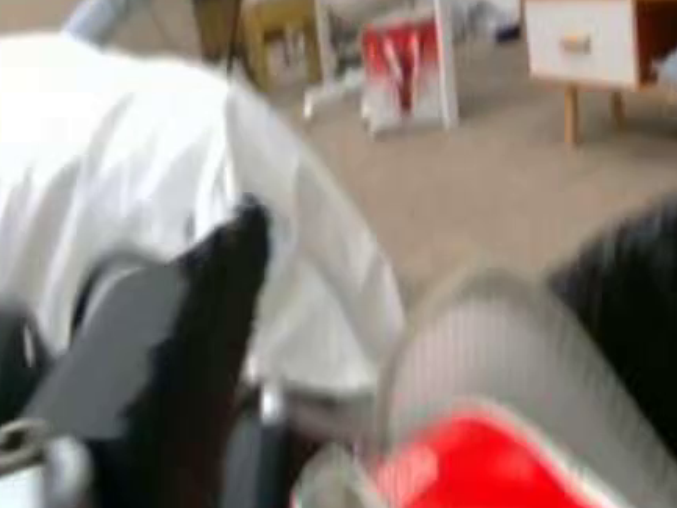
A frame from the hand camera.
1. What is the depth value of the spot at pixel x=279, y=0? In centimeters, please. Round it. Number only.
431
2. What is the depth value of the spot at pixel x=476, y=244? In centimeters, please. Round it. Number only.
182
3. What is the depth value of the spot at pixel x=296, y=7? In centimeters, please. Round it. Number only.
432
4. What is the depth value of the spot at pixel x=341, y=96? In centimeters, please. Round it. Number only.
352
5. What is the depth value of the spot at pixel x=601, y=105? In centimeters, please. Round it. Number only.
257
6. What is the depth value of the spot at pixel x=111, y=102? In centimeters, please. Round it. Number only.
66
